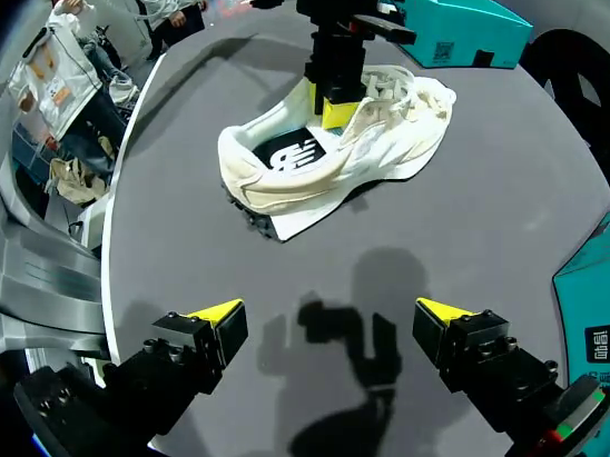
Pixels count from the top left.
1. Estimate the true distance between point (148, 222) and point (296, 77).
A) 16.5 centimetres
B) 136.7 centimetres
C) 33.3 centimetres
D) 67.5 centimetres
C
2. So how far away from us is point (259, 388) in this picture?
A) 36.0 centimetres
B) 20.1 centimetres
B
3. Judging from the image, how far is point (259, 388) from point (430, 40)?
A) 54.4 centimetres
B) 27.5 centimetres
A
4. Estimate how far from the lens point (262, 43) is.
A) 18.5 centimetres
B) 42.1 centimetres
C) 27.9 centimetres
B
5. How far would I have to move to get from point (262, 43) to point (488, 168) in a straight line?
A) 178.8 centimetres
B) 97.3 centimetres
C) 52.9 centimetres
C
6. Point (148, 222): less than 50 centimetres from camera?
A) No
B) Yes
B
